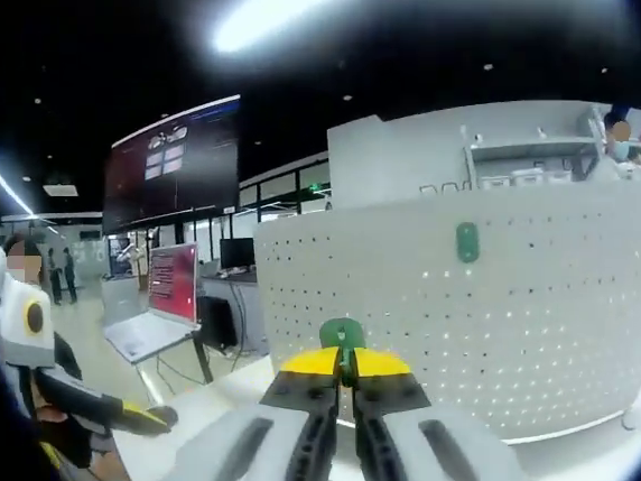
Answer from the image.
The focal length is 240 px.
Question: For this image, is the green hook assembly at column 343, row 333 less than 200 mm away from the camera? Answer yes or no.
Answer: Yes

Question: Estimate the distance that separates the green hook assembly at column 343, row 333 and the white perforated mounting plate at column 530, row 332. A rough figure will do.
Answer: About 234 mm

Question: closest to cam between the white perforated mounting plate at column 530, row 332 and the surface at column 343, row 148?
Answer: The white perforated mounting plate at column 530, row 332

